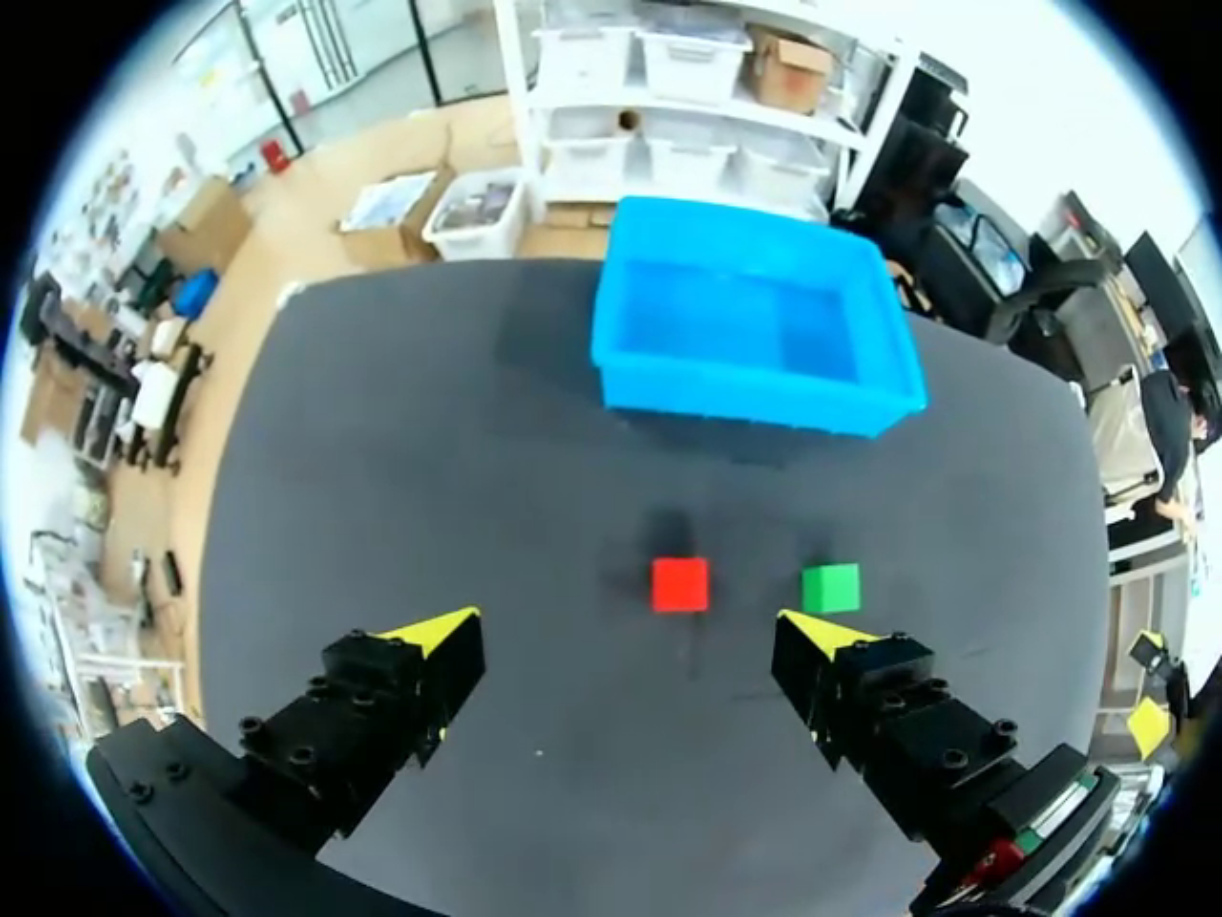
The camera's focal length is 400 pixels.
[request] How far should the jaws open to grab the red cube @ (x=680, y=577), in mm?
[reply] I'd put it at 31 mm.
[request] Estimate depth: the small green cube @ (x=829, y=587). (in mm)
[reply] That's 224 mm.
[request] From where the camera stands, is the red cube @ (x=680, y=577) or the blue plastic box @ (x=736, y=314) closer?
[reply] That would be the red cube.
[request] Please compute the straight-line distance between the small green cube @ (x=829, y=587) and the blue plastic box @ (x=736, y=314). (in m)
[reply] About 0.228 m apart.
